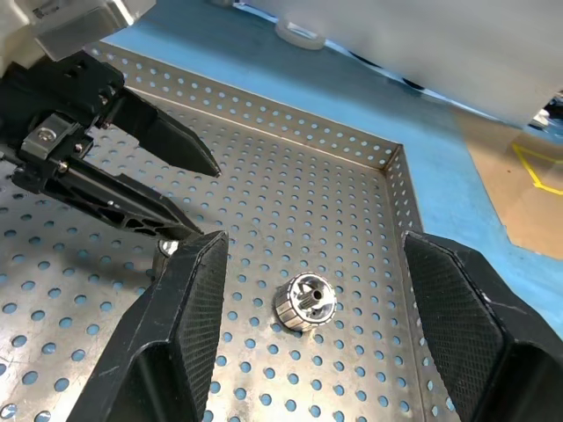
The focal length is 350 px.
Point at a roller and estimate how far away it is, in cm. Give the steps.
Location: (303, 303)
Opposite edges: (277, 316), (332, 288)
Size in pixels = sqrt((332 - 277)^2 + (316 - 288)^2) = 62 px
Physical size: about 4.1 cm
Distance from the camera = focal length * physical size / size in pixels = 350 * 4.1 / 62 = 23.1 cm
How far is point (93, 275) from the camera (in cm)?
21.2
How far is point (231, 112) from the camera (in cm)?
37.3
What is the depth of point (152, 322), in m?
0.06
